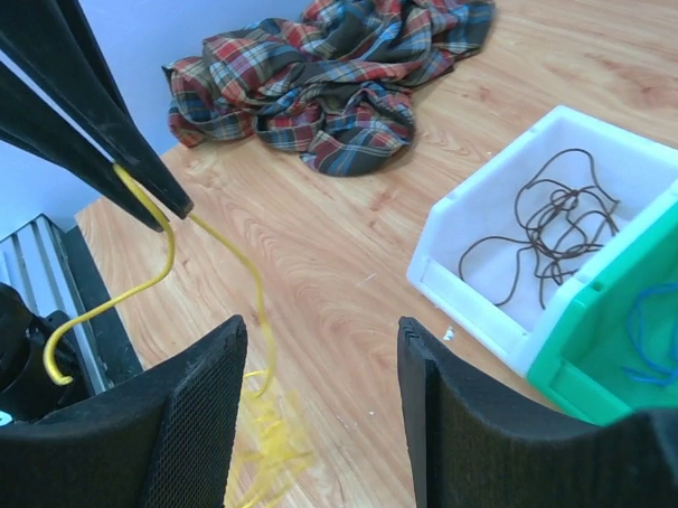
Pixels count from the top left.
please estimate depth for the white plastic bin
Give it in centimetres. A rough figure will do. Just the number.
34

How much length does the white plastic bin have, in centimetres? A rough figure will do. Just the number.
19

